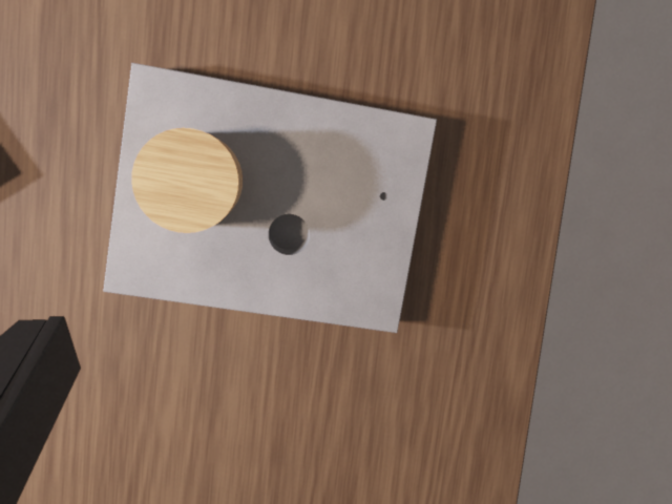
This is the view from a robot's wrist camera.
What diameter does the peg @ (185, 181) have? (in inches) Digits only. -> 2
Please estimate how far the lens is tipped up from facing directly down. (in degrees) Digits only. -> 10
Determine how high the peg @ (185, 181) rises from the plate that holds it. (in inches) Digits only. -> 2
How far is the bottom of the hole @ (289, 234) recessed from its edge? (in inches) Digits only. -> 1
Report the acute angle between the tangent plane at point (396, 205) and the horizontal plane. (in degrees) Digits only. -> 0
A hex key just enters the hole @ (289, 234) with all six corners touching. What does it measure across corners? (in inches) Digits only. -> 1
